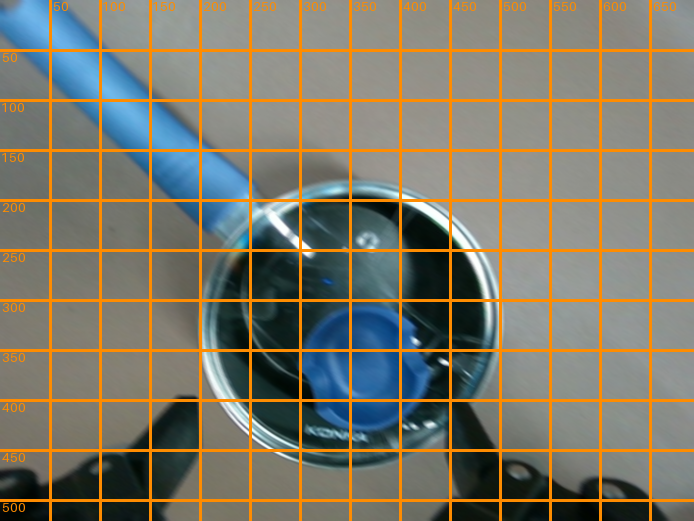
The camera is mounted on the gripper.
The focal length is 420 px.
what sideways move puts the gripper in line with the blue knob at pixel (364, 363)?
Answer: Measured sideways from the fingers, the position of the blue knob at pixel (364, 363) is 0.7 inches to the right.
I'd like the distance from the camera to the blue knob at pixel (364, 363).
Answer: The blue knob at pixel (364, 363) is at a depth of 7.7 inches.
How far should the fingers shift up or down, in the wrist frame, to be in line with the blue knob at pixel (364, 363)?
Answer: The up/down offset of the blue knob at pixel (364, 363) from the tool axis, in the end effector's frame, is 0.6 inches up.
